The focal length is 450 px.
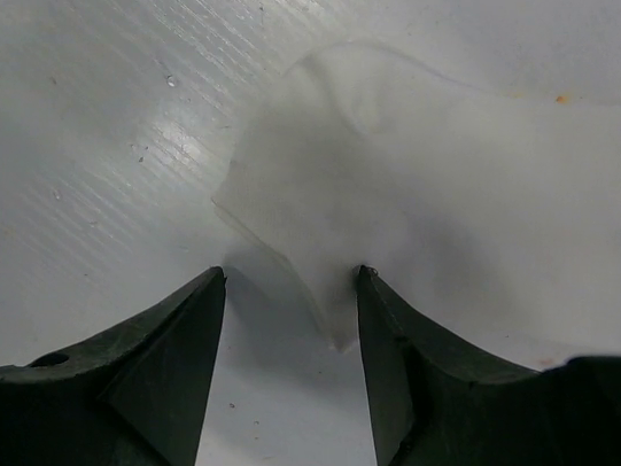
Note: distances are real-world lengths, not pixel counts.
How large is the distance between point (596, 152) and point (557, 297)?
5.1 centimetres

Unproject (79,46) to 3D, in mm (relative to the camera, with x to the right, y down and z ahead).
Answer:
(-69, -55, 131)

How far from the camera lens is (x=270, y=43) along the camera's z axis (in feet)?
0.429

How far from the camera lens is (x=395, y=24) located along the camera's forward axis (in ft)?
0.422

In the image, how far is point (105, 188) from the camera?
5.72 inches

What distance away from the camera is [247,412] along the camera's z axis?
174 millimetres

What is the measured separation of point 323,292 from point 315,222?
26mm

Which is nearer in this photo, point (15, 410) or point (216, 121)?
point (15, 410)

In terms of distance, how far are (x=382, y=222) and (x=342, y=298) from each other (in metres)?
0.031

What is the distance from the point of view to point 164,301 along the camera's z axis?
112 mm

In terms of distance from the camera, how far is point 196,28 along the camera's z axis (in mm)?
129

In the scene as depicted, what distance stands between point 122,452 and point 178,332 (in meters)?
0.031

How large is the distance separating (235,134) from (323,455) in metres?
0.129

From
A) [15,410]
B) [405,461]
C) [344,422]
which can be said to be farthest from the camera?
[344,422]

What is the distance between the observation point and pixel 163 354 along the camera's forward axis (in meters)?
0.089

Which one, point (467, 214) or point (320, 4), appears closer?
point (320, 4)

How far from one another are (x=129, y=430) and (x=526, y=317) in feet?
0.449

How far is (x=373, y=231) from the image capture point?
0.491 feet

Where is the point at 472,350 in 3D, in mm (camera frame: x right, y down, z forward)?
(30, 22, 84)

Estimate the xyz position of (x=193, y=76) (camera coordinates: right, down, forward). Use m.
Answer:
(-0.035, -0.047, 0.134)

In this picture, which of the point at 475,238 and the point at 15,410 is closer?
the point at 15,410

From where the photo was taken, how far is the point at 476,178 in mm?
143

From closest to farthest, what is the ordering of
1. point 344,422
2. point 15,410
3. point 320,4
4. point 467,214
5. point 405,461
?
point 15,410 < point 405,461 < point 320,4 < point 467,214 < point 344,422
